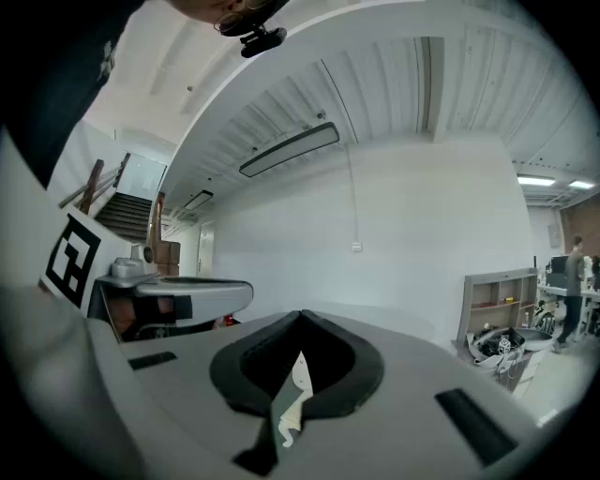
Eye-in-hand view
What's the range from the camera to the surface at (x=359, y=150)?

approx. 4.7 ft

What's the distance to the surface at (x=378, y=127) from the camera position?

approx. 3.9 ft

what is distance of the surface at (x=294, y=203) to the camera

approx. 6.0 ft

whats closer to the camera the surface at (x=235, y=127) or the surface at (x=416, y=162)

the surface at (x=416, y=162)

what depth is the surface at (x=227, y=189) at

approx. 8.9 ft

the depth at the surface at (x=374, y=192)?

approx. 4.3 ft

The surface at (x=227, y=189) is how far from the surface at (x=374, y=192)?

approx. 9.0 ft

